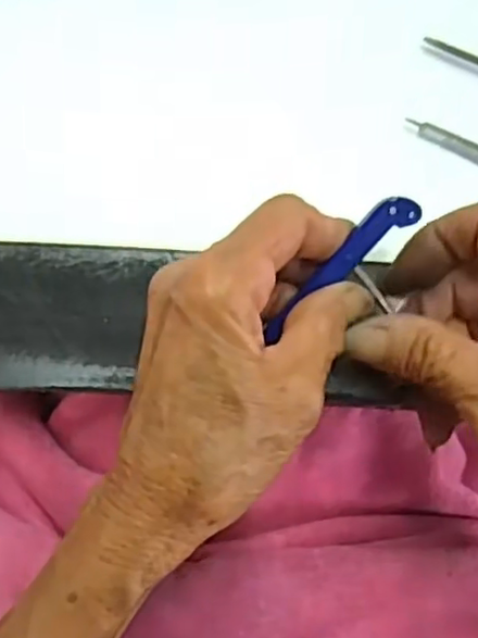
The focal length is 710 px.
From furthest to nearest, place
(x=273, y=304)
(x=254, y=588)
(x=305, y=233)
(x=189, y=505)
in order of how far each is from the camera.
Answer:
(x=254, y=588)
(x=273, y=304)
(x=305, y=233)
(x=189, y=505)

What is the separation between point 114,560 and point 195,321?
73mm

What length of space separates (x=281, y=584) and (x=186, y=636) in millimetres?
46

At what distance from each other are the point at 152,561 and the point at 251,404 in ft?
0.176

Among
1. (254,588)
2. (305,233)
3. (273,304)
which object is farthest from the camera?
(254,588)

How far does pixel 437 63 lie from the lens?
0.300 m

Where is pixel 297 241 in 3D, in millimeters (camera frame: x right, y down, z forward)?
(17, -22, 218)

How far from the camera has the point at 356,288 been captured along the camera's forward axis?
24.2 cm

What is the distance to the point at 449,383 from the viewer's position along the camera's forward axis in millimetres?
225

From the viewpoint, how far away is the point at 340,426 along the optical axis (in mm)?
337

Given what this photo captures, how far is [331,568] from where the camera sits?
1.002 feet

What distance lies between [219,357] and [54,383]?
84 mm

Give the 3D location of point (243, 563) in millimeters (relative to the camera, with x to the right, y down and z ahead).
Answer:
(2, 106, 297)

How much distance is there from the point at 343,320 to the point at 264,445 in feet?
0.181

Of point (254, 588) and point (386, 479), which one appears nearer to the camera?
point (254, 588)

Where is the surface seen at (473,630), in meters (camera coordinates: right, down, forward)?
(0.104, 0.139, 0.310)

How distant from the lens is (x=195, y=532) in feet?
0.657

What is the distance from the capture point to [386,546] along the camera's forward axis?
324 mm

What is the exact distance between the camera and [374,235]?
9.43 inches

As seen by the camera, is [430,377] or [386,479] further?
[386,479]

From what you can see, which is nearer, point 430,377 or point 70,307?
point 430,377

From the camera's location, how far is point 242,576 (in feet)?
0.960

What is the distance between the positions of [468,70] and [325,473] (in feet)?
0.610
